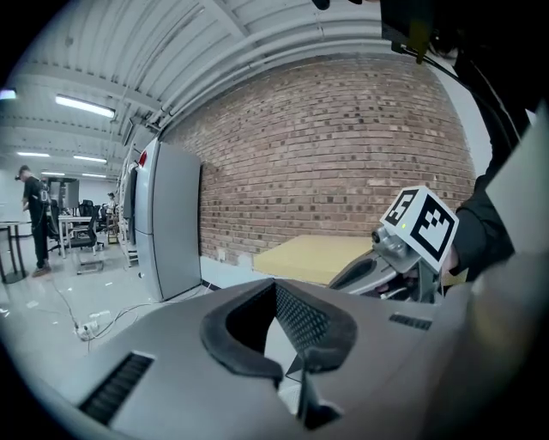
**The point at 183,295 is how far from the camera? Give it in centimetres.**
108.9 cm

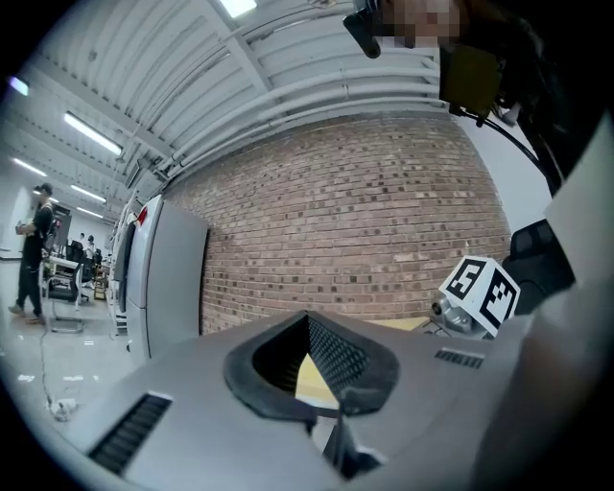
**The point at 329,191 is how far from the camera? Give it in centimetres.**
105.4 cm

